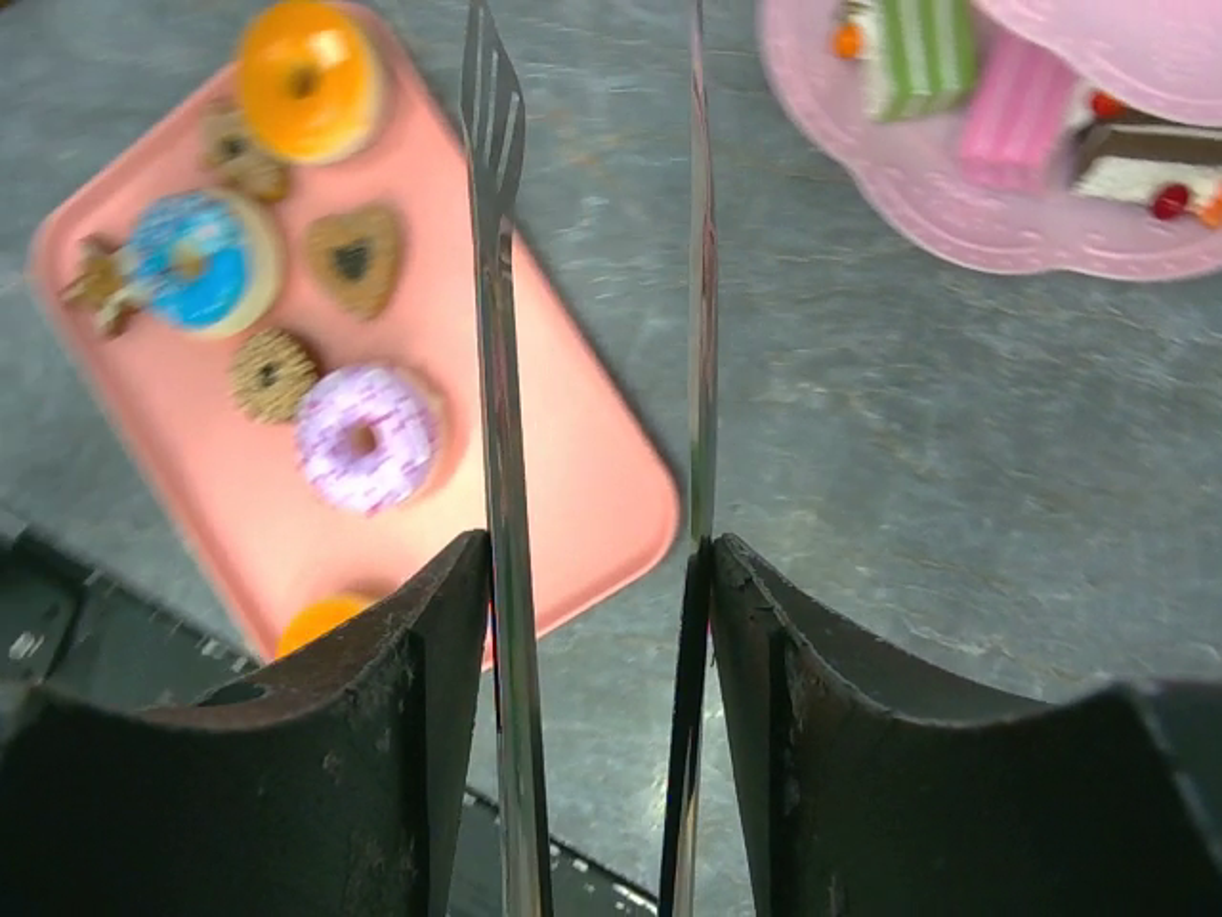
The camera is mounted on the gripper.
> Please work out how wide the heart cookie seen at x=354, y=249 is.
0.043 metres
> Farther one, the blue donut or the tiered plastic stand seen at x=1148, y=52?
The blue donut
